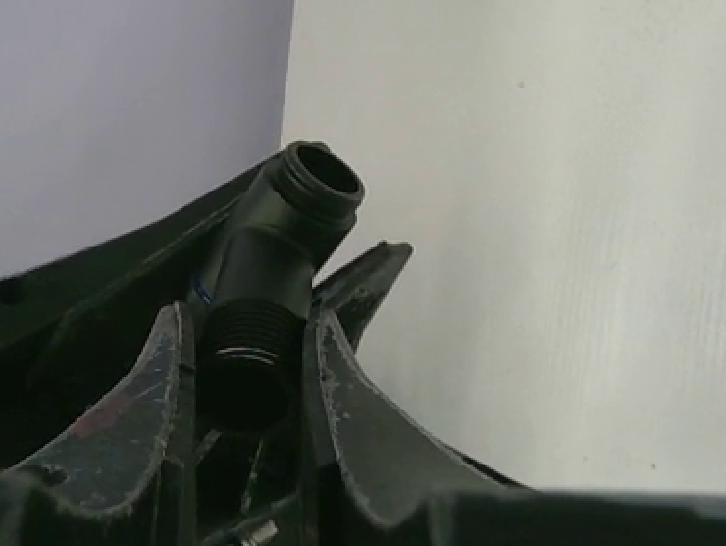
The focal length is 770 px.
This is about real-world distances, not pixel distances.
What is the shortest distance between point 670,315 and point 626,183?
0.216 feet

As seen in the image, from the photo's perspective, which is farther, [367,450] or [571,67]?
[571,67]

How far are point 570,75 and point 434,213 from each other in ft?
0.425

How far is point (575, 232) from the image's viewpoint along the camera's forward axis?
1.344 ft

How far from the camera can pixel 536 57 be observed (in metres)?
0.433

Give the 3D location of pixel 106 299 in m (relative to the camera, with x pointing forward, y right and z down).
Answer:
(0.178, -0.061, 0.006)

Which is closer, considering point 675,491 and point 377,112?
point 675,491

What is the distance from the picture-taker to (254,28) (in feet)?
2.406

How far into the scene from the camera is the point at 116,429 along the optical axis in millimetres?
88

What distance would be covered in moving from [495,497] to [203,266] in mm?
156

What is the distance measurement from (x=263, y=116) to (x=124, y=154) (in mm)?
147

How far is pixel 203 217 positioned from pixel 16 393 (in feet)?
0.203

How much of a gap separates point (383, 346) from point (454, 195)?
12.4 centimetres

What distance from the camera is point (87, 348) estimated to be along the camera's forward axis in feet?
0.605

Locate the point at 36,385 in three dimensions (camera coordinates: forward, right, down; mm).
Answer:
(182, -79, 28)

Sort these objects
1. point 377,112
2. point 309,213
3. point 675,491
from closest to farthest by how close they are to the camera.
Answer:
1. point 309,213
2. point 675,491
3. point 377,112

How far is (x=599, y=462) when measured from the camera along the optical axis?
395mm

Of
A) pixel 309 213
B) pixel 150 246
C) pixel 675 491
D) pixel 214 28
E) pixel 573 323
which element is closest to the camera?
pixel 309 213

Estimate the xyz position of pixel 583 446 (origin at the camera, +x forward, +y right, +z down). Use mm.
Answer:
(403, 109, 86)

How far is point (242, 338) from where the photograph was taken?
12.8 cm

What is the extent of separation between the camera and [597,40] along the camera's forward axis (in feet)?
1.309

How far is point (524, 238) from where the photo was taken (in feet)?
1.442

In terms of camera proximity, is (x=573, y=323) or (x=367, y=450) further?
(x=573, y=323)
